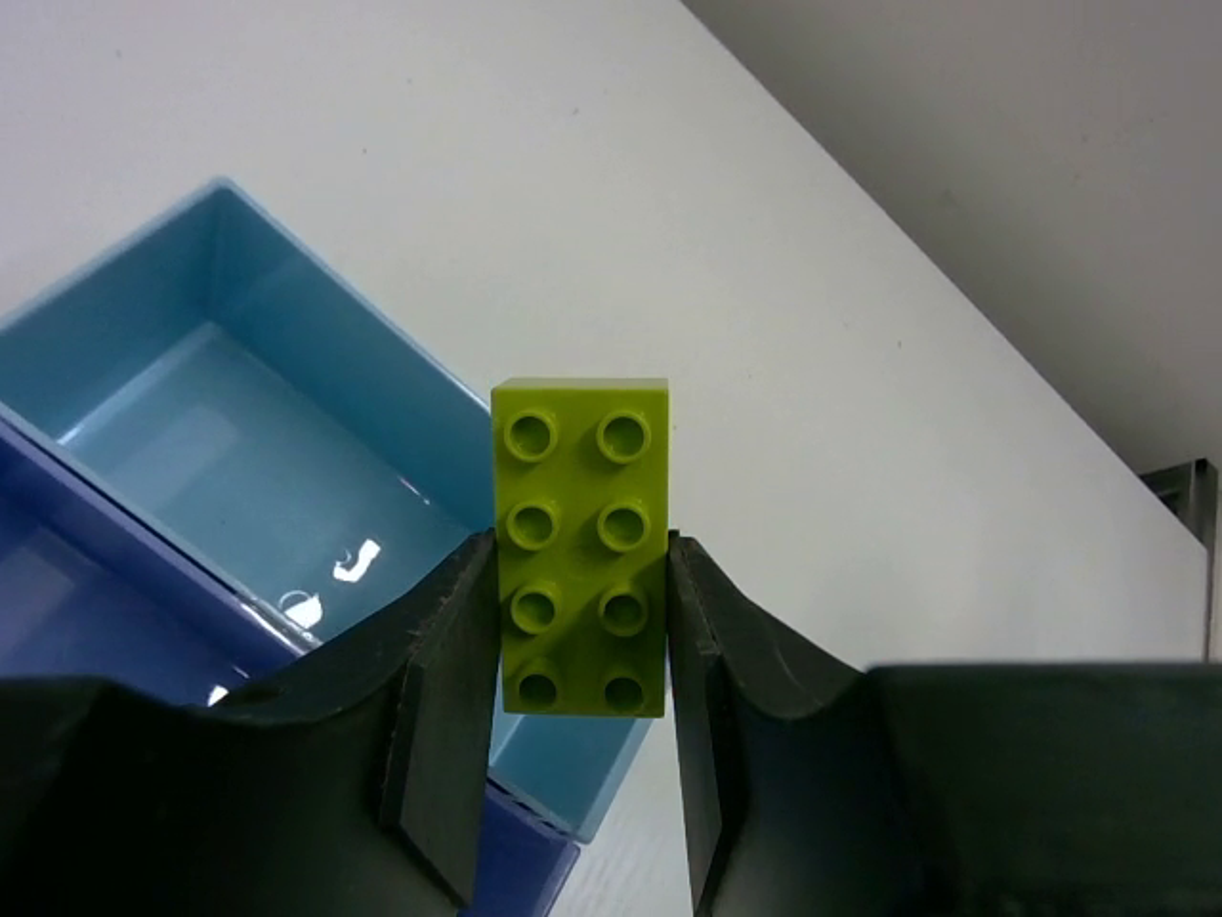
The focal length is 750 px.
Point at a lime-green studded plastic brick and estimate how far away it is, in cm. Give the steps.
Location: (583, 444)
Edge pixels: (580, 381), (580, 713)
Size in the image = 713 − 381 = 332 px
Physical size ≈ 6.3 cm
Distance = focal length × physical size ÷ size in the image = 750 × 6.3 ÷ 332 = 14.2 cm
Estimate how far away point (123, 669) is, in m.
0.20
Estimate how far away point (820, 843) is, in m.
0.05
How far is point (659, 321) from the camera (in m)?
0.33
